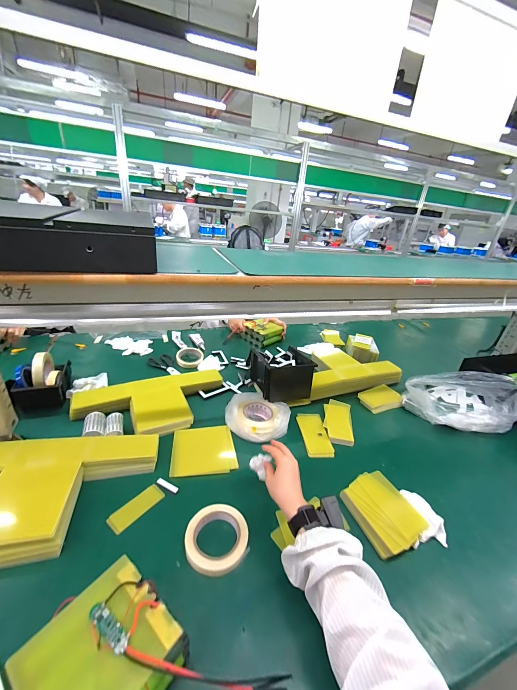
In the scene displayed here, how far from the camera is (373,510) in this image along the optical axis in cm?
56.9

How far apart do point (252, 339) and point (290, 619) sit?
920mm

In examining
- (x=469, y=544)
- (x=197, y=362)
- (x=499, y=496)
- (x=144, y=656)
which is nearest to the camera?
(x=144, y=656)

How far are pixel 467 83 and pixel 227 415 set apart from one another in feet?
3.591

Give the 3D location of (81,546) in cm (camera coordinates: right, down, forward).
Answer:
(-30.7, 35.0, 48.0)

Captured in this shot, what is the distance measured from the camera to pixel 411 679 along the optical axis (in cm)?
29.6

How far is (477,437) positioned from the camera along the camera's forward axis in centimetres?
84.8

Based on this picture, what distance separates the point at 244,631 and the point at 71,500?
1.234ft

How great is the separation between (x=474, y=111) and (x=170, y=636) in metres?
1.262

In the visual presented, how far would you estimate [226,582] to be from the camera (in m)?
0.455

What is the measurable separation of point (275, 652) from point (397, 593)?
22.6 cm

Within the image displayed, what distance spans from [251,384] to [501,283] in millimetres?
733

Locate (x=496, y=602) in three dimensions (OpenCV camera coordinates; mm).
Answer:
(402, 435, 468)

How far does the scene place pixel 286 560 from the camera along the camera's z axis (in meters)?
0.432

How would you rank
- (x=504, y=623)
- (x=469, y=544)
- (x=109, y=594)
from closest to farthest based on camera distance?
(x=109, y=594)
(x=504, y=623)
(x=469, y=544)

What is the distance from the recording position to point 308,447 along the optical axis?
735 mm

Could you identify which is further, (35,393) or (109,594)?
(35,393)

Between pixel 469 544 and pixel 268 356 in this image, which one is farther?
pixel 268 356

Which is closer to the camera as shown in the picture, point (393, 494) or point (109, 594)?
point (109, 594)

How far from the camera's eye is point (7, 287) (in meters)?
0.422

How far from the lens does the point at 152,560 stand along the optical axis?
0.468 m

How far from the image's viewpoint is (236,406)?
0.774 m

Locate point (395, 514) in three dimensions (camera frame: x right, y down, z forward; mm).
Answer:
(278, 343, 561)
